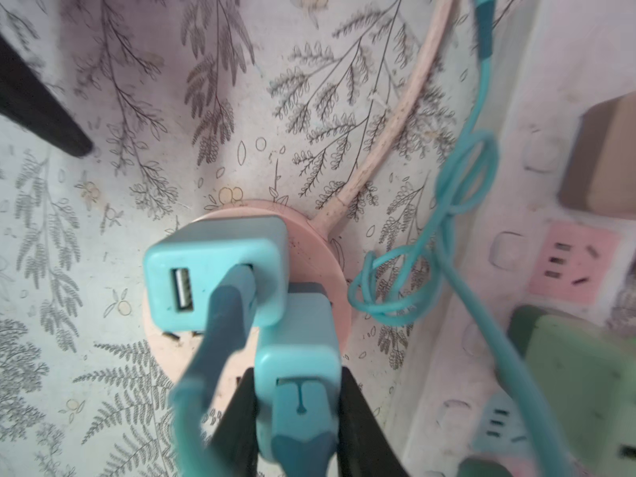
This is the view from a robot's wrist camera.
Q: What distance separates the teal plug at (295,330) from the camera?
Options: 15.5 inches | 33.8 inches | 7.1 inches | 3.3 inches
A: 3.3 inches
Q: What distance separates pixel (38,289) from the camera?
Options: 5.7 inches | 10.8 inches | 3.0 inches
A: 5.7 inches
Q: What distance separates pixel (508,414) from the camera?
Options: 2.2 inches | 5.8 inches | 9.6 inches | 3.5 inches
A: 5.8 inches
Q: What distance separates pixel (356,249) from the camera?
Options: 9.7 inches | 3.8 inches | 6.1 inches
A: 6.1 inches
